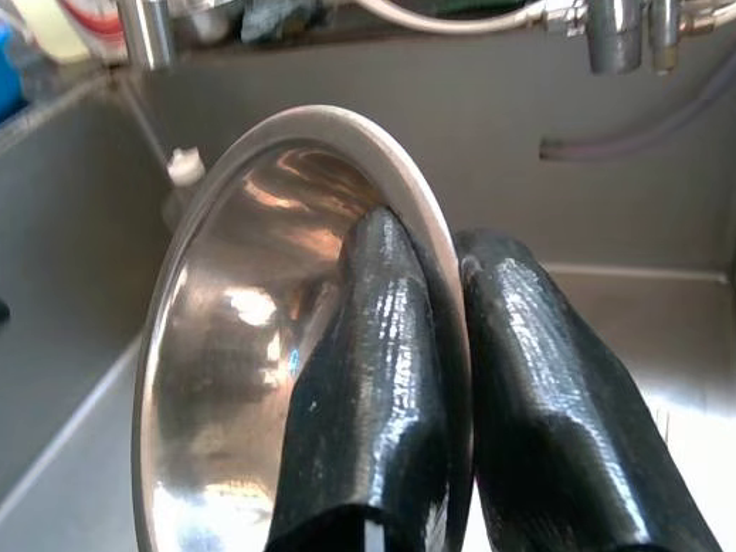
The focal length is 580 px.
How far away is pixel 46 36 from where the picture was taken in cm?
54.3

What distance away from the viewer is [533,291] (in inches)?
2.76

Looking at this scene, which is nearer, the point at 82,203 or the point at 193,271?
the point at 193,271

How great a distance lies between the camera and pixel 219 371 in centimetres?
17.5

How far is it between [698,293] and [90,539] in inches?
19.65

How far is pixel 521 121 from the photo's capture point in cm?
41.2

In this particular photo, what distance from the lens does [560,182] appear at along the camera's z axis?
43.4 centimetres

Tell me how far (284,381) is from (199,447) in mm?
31

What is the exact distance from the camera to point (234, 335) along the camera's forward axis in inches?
6.88

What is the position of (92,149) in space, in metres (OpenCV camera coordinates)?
(-0.244, -0.112, 0.504)

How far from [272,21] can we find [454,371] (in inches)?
16.63

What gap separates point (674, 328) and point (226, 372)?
0.374 m

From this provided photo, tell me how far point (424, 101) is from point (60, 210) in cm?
31.7

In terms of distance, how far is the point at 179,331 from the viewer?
0.173 meters

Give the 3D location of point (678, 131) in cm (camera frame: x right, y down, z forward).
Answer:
(21.2, -9.8, 37.1)

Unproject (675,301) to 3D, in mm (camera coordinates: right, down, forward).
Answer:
(246, 21, 441)

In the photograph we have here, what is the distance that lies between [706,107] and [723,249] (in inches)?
4.85

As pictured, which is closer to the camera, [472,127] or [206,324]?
[206,324]

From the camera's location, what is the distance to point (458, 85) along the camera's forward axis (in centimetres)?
41.1

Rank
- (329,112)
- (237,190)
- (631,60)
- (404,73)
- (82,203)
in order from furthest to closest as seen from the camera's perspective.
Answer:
(82,203) > (404,73) > (631,60) > (237,190) > (329,112)

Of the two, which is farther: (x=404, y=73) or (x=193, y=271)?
(x=404, y=73)

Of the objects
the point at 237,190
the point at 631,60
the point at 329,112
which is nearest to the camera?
the point at 329,112

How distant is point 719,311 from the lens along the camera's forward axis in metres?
0.420
